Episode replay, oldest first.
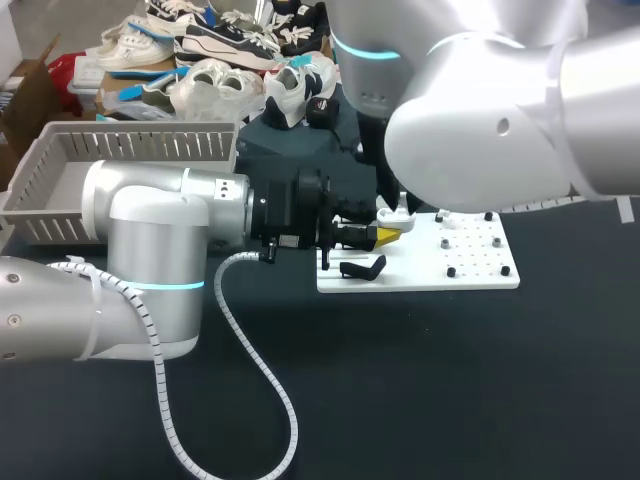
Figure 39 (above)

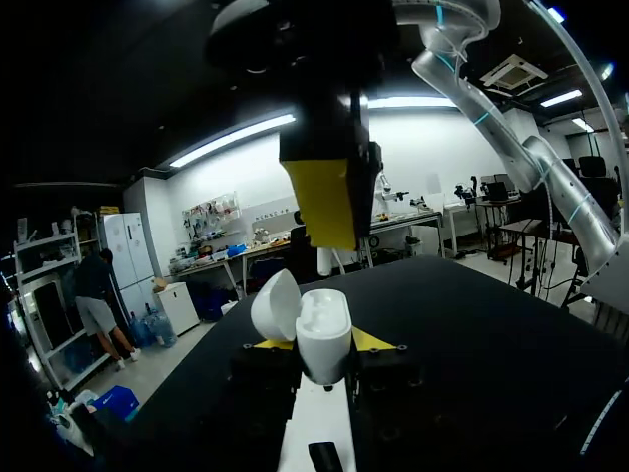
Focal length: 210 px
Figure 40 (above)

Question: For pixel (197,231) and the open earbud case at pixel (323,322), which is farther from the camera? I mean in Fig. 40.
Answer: Pixel (197,231)

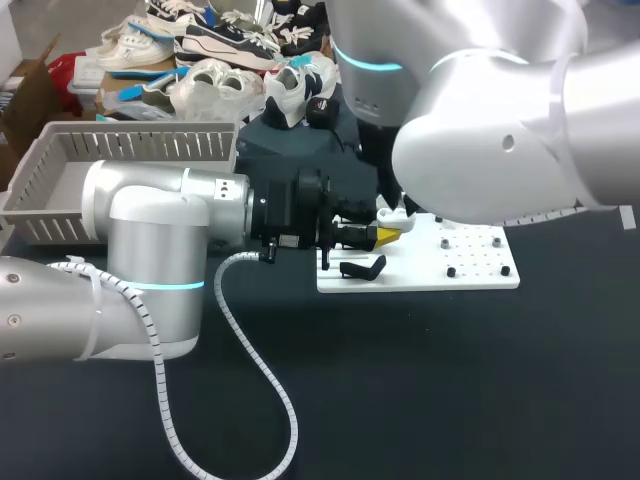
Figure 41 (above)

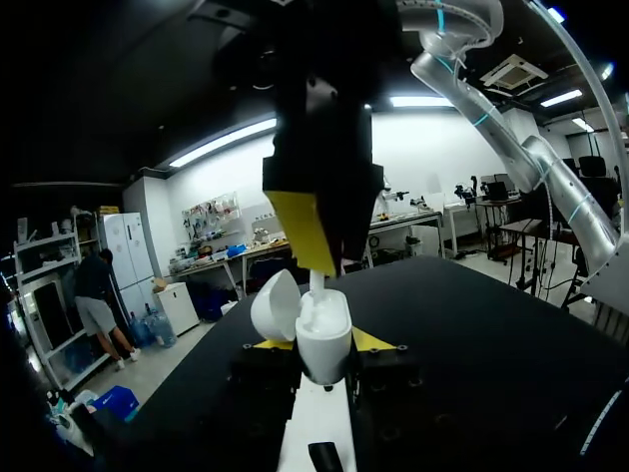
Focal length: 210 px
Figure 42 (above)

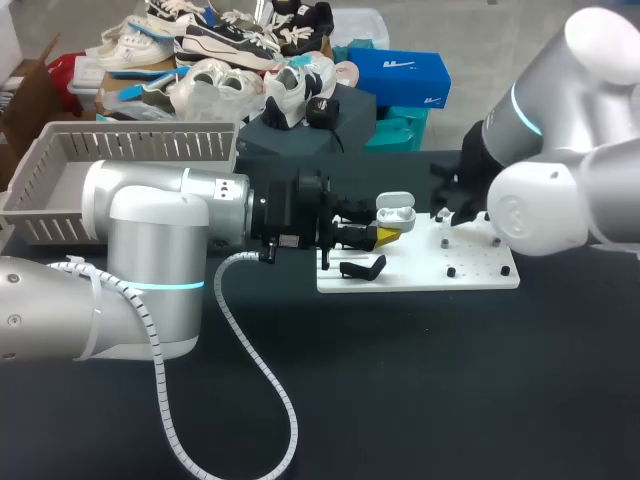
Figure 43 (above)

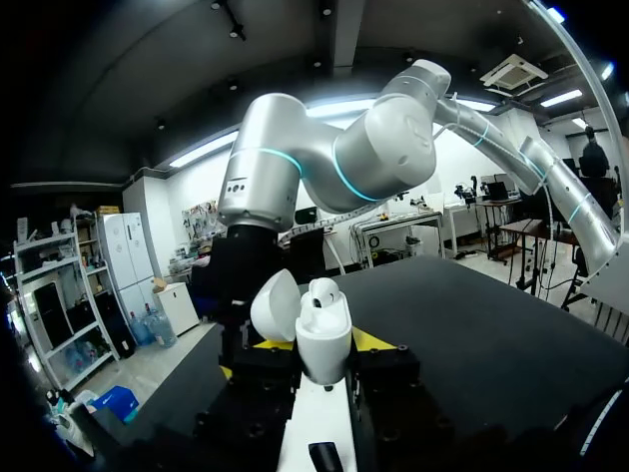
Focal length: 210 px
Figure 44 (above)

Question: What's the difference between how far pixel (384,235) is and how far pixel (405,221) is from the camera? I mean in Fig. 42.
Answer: About 0.79 m

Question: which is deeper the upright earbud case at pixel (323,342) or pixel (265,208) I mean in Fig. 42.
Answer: Pixel (265,208)

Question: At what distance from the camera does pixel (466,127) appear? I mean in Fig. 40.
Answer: About 2.69 m

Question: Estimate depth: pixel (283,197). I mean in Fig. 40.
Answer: About 3.11 m

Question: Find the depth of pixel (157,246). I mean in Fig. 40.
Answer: About 2.81 m

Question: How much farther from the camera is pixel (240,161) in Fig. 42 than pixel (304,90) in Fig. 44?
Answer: 0.65 m

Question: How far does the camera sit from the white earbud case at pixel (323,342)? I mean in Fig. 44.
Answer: About 0.08 m

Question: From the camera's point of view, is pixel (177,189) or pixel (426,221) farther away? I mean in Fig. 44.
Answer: Pixel (177,189)

